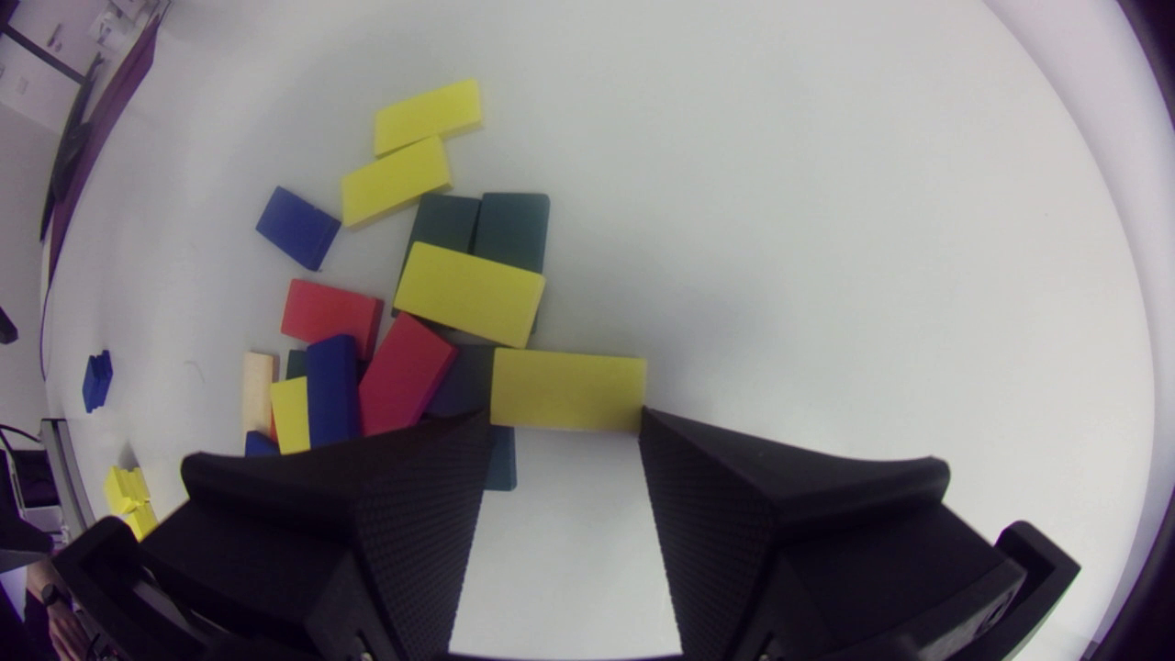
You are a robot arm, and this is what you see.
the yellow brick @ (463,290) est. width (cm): 2.1
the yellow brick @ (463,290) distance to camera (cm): 11.6
